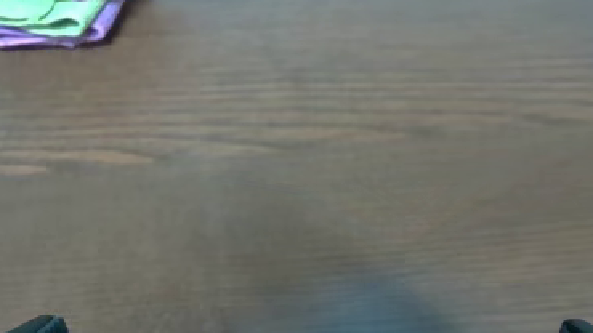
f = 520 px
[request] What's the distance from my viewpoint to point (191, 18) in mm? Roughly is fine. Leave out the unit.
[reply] 431
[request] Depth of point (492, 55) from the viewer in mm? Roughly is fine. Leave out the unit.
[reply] 394
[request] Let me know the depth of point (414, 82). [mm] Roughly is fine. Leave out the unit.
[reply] 370
